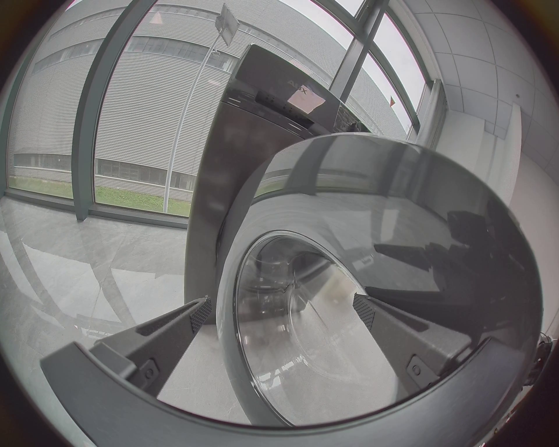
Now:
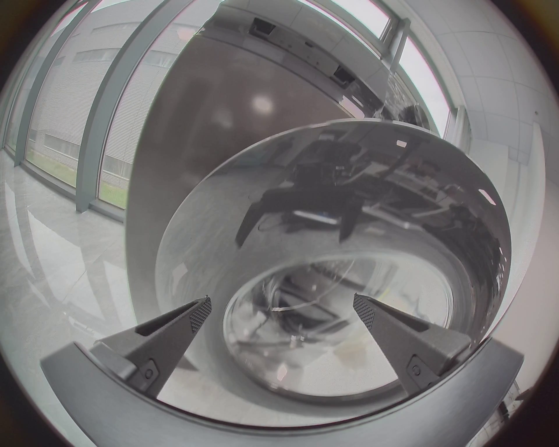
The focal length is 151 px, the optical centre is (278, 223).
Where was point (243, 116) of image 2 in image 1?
[257, 155]
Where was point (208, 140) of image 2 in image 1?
[240, 169]
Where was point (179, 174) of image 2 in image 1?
[225, 187]
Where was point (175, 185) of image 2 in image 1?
[224, 192]
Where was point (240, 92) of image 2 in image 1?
[254, 142]
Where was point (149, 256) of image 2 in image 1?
[205, 233]
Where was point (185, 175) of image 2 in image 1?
[229, 187]
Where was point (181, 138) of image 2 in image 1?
[226, 169]
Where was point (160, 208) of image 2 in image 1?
[215, 205]
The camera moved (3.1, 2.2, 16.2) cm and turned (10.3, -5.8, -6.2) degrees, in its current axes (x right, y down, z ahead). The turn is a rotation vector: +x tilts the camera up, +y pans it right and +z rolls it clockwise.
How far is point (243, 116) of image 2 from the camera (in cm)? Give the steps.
Same point in image 1: (257, 155)
Lens distortion: too large to triangulate
Depth ~ 12.1 cm
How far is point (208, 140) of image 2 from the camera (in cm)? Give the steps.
Same point in image 1: (240, 169)
Lens distortion: too large to triangulate
Depth ~ 12.3 cm
